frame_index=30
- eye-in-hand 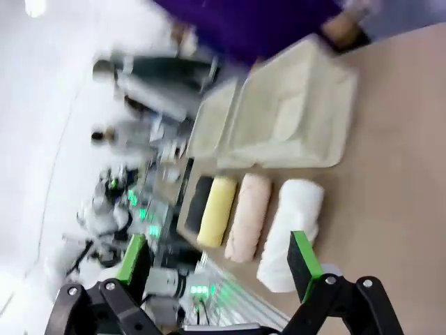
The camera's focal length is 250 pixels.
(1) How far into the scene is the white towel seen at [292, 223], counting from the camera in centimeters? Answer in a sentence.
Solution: The range from the camera to the white towel seen at [292, 223] is 44.1 cm.
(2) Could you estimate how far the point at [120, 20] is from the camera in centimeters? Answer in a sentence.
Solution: From the lens, the point at [120, 20] is about 426.4 cm away.
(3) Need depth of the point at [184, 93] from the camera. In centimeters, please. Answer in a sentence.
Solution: The estimated depth of the point at [184, 93] from the camera is 190.6 cm.
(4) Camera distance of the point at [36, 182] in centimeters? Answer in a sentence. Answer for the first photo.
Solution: The picture puts the point at [36, 182] at a depth of 425.6 cm.
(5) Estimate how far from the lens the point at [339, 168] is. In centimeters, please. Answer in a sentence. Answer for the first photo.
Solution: The depth of the point at [339, 168] is 46.0 cm.
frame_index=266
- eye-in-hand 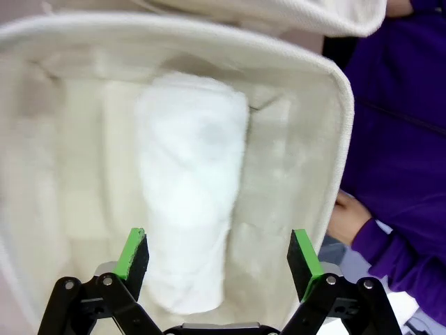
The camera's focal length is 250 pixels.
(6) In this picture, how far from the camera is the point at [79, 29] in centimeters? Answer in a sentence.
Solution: In camera coordinates, the point at [79, 29] has a depth of 8.4 cm.
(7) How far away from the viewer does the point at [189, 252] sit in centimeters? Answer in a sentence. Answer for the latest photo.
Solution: The point at [189, 252] has a depth from the camera of 22.0 cm.
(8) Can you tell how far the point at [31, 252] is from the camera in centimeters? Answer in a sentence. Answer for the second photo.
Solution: From the lens, the point at [31, 252] is about 14.8 cm away.
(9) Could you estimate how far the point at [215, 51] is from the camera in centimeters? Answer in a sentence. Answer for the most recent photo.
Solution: From where the picture was taken, the point at [215, 51] is about 12.9 cm away.
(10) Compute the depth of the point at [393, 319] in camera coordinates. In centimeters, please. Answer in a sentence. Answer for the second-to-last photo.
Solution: From the lens, the point at [393, 319] is about 6.6 cm away.
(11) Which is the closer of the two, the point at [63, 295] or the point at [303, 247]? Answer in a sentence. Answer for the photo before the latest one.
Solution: Between the point at [63, 295] and the point at [303, 247], the one more in the foreground is the point at [63, 295].
